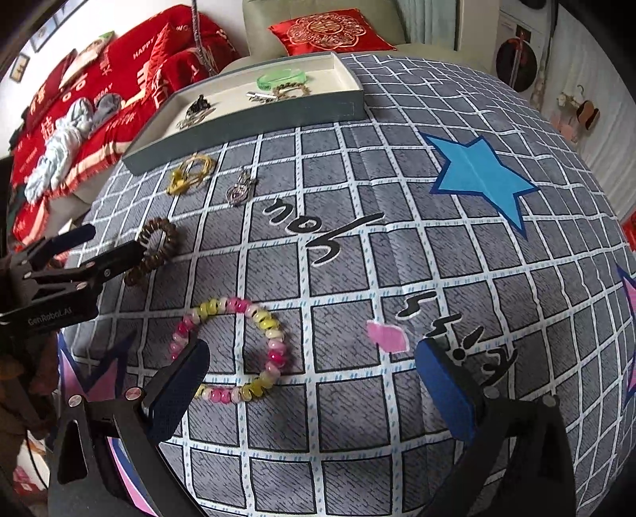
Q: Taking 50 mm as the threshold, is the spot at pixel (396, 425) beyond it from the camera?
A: yep
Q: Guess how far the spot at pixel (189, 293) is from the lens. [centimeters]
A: 14.9 cm
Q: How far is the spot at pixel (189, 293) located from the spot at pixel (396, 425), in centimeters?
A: 14.7 cm
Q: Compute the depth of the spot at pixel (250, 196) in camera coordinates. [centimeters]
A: 18.0 cm
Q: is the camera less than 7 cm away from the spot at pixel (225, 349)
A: nope
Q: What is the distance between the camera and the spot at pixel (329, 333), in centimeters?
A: 12.7 cm
